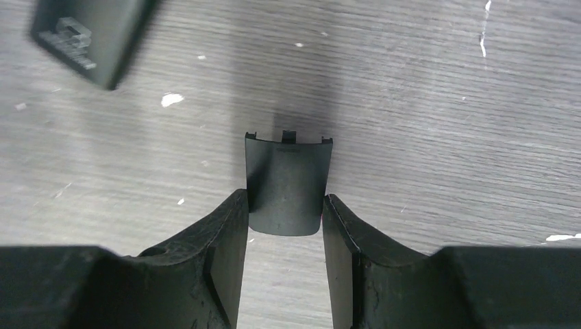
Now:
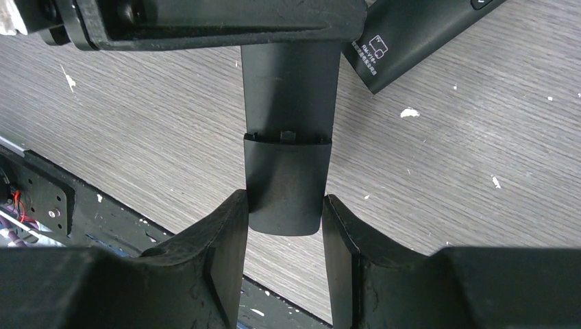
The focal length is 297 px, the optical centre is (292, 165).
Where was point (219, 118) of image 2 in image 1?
out of view
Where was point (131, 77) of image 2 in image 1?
out of view
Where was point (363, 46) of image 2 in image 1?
[56, 37]
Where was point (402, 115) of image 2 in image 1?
[165, 104]
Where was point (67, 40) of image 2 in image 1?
moved
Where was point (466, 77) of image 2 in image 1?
[206, 42]
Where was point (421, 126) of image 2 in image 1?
[190, 111]
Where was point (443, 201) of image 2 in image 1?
hidden
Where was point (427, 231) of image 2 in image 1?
hidden
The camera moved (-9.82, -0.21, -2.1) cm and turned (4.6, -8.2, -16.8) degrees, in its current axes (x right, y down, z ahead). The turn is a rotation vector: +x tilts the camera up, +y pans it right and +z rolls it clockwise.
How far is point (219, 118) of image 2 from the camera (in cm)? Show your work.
Match in image 1: out of view, so can't triangulate
Estimated depth: about 22.1 cm
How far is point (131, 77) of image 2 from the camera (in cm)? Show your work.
Match in image 1: out of view, so can't triangulate
Estimated depth: about 23.4 cm
